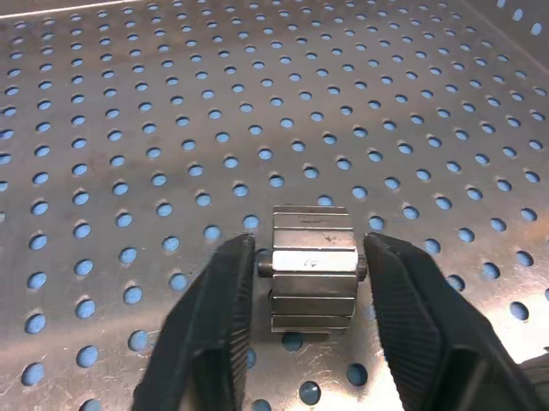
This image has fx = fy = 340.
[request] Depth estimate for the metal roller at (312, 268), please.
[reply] I'd say 100 mm.
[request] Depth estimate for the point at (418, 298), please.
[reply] I'd say 67 mm.
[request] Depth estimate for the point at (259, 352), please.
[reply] I'd say 115 mm.
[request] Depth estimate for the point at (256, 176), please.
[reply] I'd say 156 mm.
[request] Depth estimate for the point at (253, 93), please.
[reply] I'd say 187 mm.
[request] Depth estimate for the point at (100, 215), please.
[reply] I'd say 142 mm.
